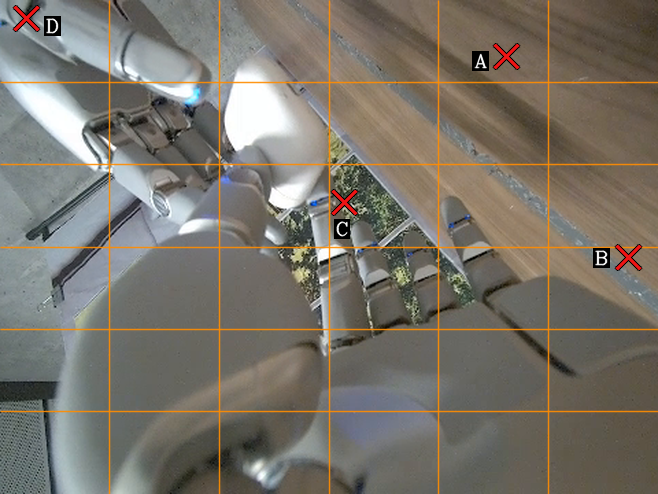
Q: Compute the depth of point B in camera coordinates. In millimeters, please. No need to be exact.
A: approximately 170 millimeters
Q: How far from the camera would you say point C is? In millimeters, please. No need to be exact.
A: approximately 618 millimeters
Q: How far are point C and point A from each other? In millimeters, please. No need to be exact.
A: approximately 455 millimeters
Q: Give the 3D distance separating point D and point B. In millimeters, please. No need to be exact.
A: approximately 322 millimeters
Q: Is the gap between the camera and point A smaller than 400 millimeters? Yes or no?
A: yes
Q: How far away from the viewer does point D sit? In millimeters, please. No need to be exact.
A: approximately 141 millimeters
